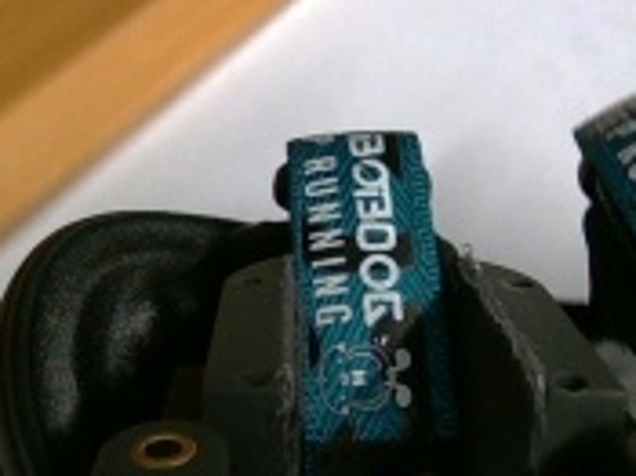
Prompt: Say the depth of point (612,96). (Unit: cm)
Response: That's 23 centimetres.

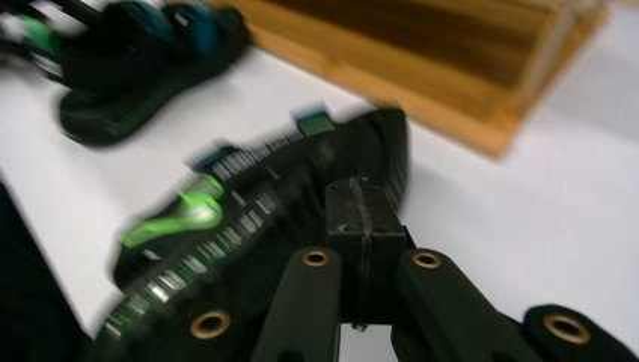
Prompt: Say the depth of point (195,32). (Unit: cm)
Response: That's 29 centimetres.

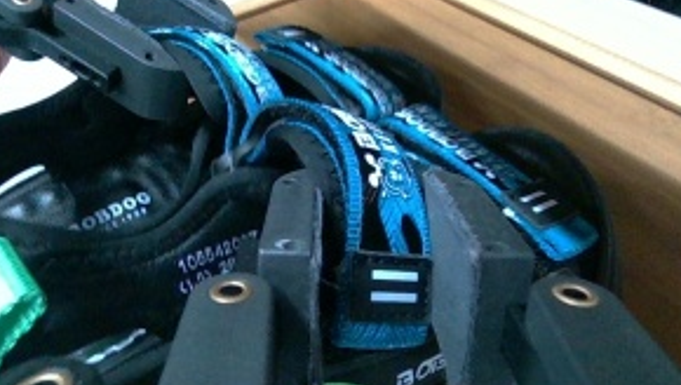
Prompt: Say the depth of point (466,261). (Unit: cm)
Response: That's 8 centimetres.

